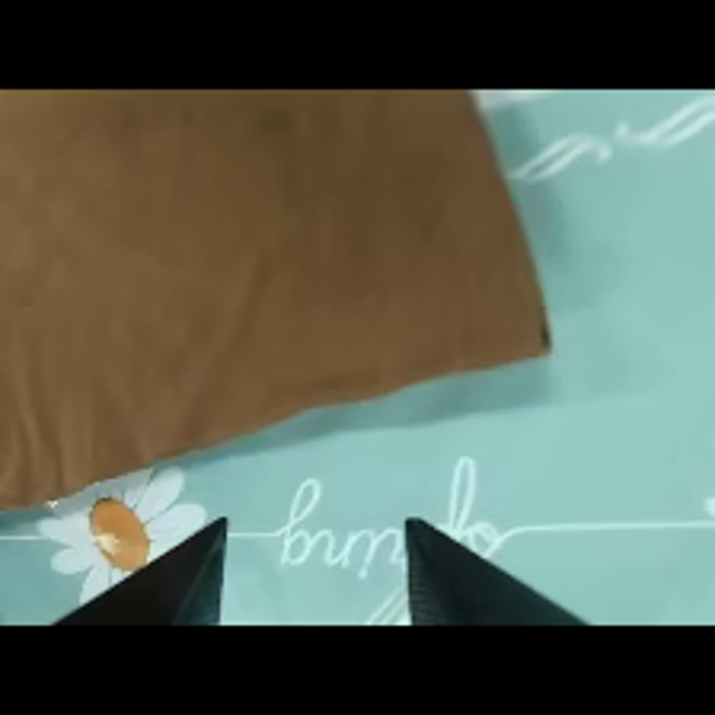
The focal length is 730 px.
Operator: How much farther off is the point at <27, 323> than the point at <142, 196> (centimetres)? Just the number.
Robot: 5.6
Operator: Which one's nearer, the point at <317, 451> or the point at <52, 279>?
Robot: point at <317, 451>
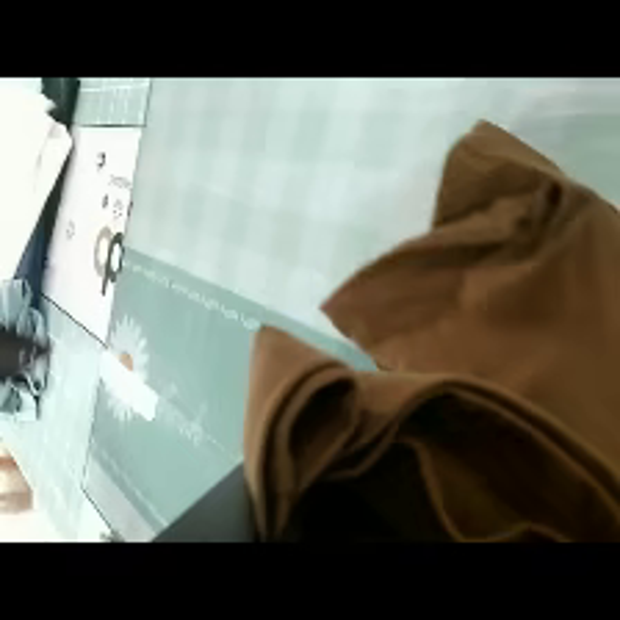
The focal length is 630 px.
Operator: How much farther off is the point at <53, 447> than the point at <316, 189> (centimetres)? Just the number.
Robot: 47.9
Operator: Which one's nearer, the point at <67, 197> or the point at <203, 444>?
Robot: point at <203, 444>
